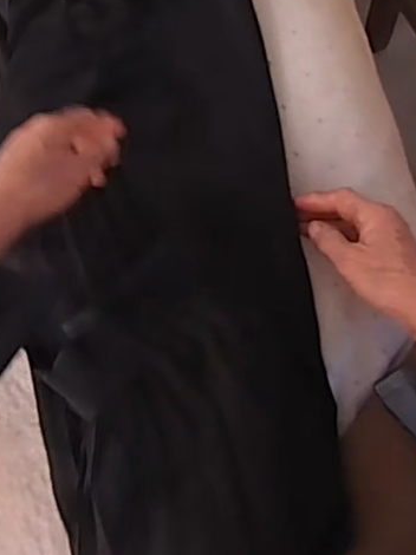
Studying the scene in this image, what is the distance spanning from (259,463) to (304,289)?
0.139 metres

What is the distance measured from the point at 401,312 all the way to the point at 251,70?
0.224 meters

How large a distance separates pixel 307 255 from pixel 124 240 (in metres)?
0.145

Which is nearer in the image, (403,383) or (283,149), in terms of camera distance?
(403,383)

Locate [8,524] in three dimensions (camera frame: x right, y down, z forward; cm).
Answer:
(-14.5, 17.9, 56.2)

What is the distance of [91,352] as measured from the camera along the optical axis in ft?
1.678

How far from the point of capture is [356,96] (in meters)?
0.580

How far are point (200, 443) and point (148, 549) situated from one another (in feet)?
0.257

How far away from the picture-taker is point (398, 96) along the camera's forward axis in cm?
132.8

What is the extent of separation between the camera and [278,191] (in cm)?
55.8

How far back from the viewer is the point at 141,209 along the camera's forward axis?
55.3 cm

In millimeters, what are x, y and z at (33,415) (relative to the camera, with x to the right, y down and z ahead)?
(-131, 102, 567)

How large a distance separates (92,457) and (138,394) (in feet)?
0.170

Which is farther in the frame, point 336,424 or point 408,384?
point 336,424

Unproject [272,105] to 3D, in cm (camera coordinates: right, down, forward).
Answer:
(5.1, -13.7, 56.5)

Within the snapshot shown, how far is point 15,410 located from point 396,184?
34.8 cm

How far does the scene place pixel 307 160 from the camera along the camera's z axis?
0.574m

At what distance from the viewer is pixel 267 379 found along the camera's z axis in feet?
1.628

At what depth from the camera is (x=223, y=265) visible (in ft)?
1.727

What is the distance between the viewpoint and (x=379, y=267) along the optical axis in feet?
1.607
